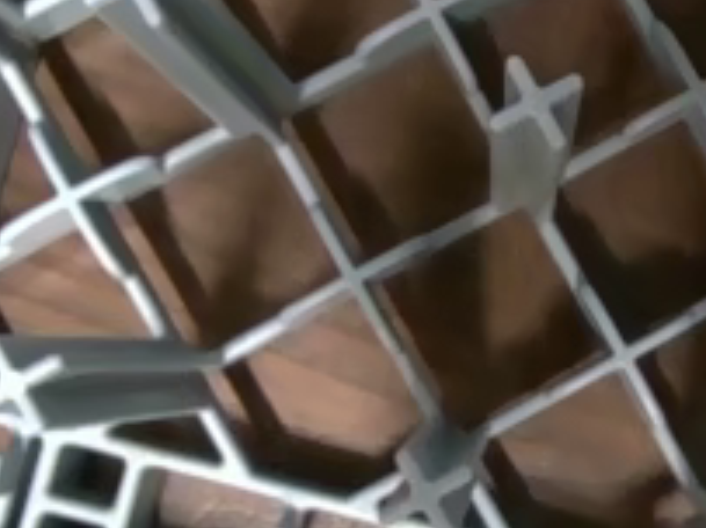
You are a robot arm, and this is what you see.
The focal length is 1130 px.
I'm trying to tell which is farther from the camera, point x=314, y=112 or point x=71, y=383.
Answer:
point x=314, y=112
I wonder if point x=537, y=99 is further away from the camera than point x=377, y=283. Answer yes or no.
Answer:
no
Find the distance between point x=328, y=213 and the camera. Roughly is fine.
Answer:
235 mm
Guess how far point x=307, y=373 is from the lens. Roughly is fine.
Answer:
243 mm
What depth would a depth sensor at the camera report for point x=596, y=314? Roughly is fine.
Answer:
222 mm
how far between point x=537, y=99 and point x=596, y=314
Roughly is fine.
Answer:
82 mm
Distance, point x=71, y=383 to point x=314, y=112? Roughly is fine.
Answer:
97 mm
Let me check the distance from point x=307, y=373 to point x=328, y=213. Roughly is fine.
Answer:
34 mm
